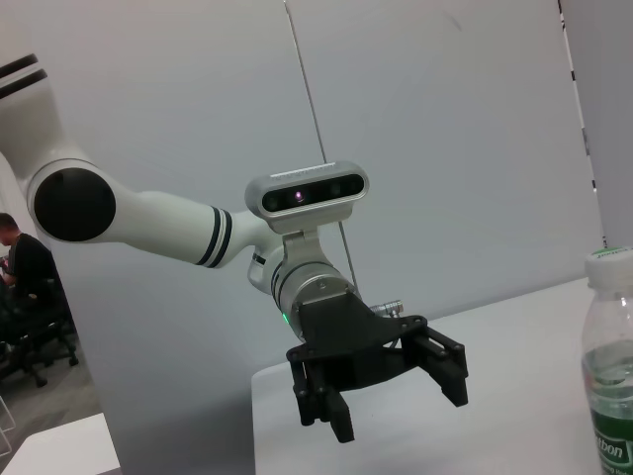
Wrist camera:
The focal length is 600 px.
estimated depth of the bottle @ (x=608, y=366) ... 36.5 centimetres
the spot at pixel (x=589, y=391) z-depth ... 37.9 centimetres
camera depth of the spot at pixel (x=135, y=317) ... 84.6 centimetres
the spot at pixel (x=518, y=35) camera depth ... 88.7 centimetres
real distance the spot at pixel (x=589, y=391) to the bottle @ (x=608, y=366) ... 2.4 centimetres
nearer to lens (the spot at pixel (x=544, y=305) / the spot at pixel (x=54, y=397)) ... The spot at pixel (x=544, y=305)
